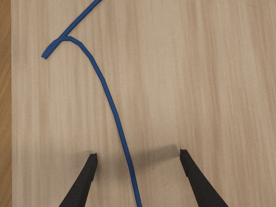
How far off is the surface at (110,63) from whoever took this picture? 16.1 cm.
How far off is the surface at (35,84) from whoever took this picture? 15.6 cm.
How far off is the surface at (18,111) from whoever took this picture? 15.3 cm.
How far off is the surface at (83,56) from whoever took this picture? 16.0 cm.
How far off is the surface at (235,151) from whoever took this picture? 15.8 cm.
How far off is the surface at (181,75) from whoever took this picture? 16.3 cm.
